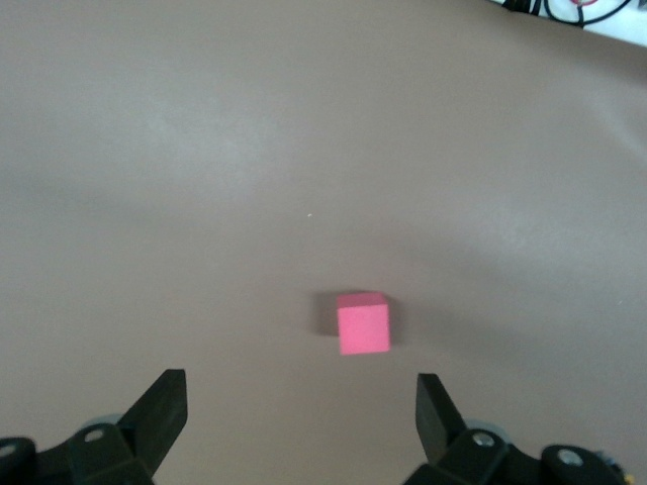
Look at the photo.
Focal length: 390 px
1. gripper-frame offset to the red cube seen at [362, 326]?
right by 53 millimetres, down by 61 millimetres, forward by 305 millimetres
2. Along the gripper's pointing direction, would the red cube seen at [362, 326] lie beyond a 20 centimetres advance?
yes
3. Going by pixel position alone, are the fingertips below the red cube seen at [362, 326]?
yes
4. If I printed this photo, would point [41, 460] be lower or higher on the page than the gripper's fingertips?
lower
